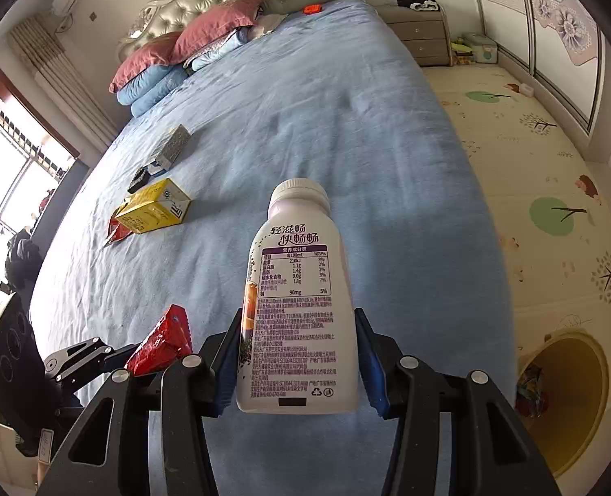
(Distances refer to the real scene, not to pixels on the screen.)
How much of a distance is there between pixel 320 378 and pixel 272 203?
0.107 meters

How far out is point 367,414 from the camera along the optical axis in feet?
0.386

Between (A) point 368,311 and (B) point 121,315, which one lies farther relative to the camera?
(B) point 121,315

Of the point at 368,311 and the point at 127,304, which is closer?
the point at 368,311

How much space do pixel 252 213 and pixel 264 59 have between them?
0.641m

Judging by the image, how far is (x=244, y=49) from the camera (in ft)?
2.961

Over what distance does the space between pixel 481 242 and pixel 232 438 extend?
8.80 inches

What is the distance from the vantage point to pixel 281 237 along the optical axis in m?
0.123

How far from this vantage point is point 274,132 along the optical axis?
306 millimetres

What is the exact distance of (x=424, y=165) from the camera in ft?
0.639

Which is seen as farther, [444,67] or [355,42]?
[444,67]

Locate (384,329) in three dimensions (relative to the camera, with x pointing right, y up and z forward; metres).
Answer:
(0.049, -0.050, 0.143)

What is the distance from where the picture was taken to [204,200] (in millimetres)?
288

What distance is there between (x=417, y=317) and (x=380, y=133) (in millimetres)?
189

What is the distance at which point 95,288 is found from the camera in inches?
12.95

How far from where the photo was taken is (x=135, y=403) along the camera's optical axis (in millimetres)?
55

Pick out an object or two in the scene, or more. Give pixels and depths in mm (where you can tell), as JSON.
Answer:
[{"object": "yellow carton", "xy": [155, 211], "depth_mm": 260}, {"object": "small grey box", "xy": [171, 145], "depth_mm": 410}, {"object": "yellow bin", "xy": [564, 398]}, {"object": "white drink bottle", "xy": [295, 264], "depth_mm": 112}, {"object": "bed", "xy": [340, 121], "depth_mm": 269}]

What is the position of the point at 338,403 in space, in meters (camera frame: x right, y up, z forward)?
(0.013, -0.056, 0.078)
